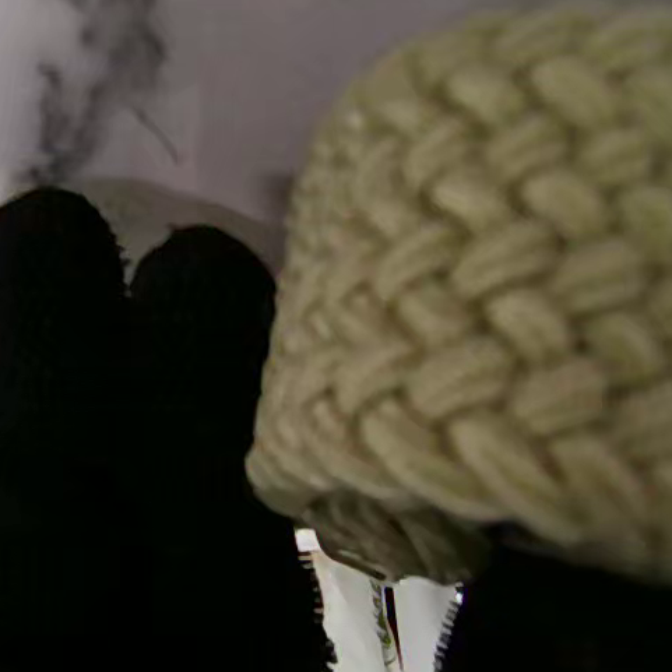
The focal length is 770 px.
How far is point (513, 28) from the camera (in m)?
0.06
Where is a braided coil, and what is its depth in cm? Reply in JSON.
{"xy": [560, 194], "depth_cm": 6.2}
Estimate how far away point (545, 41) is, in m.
0.06
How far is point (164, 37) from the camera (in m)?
0.07
